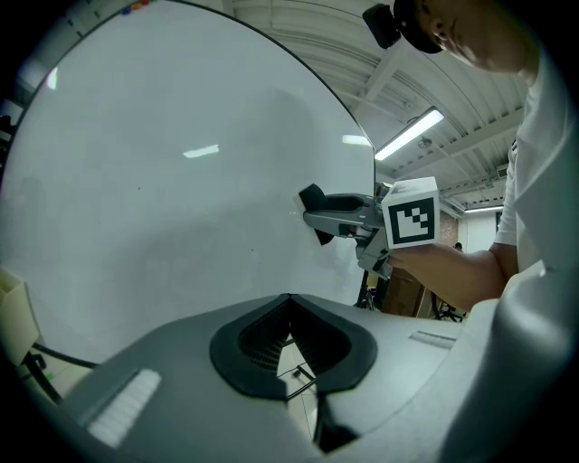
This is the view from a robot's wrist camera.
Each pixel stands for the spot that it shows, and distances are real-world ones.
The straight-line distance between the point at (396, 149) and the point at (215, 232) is 259 centimeters.
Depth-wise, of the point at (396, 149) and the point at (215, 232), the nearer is the point at (215, 232).
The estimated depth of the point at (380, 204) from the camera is 17 centimeters.
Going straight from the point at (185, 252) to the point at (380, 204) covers 30 centimeters.
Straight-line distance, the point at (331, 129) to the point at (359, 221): 41 centimeters.
